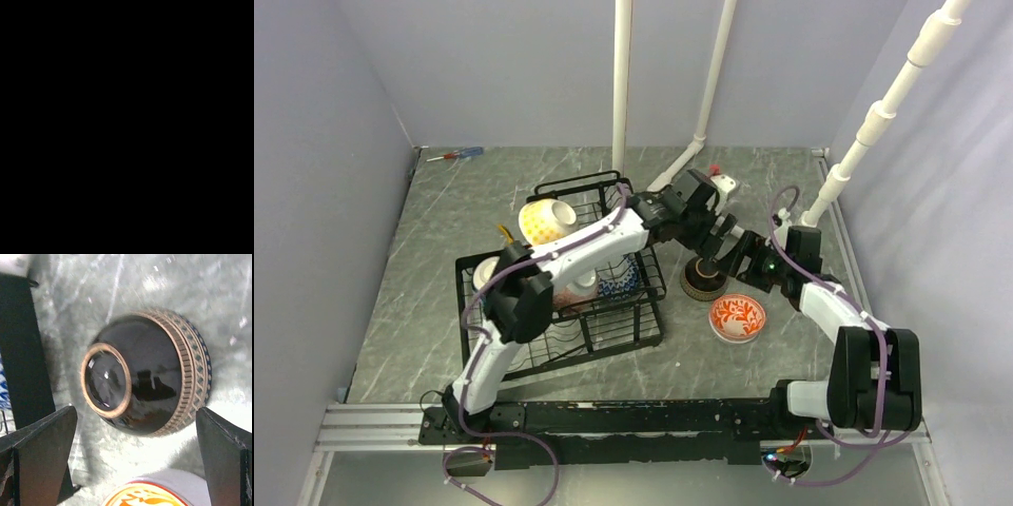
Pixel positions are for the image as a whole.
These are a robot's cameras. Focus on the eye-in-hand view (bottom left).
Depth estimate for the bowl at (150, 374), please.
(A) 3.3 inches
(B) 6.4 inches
(B)
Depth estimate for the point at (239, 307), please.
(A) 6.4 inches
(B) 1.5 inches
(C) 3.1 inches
(A)
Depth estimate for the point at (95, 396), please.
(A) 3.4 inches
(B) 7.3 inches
(B)
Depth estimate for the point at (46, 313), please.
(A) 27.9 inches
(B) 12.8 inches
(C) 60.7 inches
(B)
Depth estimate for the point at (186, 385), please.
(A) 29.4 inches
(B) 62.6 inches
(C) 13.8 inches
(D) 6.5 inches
(D)
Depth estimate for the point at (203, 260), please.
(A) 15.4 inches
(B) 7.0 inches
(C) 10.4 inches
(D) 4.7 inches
(B)
